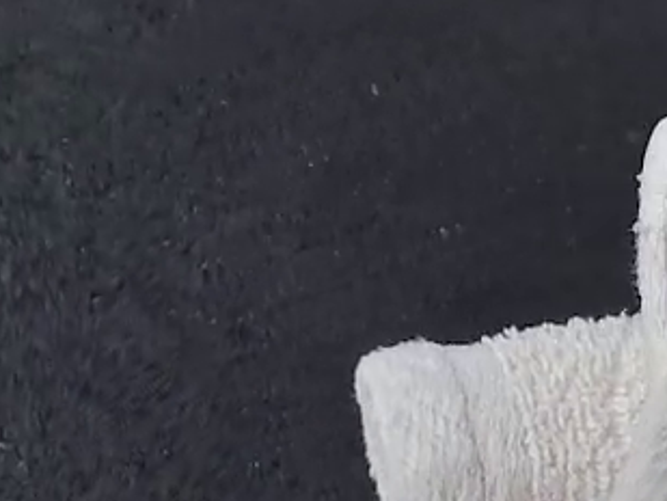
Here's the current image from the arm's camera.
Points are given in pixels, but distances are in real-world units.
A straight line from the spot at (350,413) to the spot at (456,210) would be 3.9 centimeters long.
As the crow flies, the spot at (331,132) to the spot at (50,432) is 7.1 centimeters.
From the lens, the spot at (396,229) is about 20.1 centimeters away.
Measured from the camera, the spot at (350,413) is 19.2 centimeters away.
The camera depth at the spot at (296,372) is 19.4 centimeters.
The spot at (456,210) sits 20.3 centimeters from the camera.
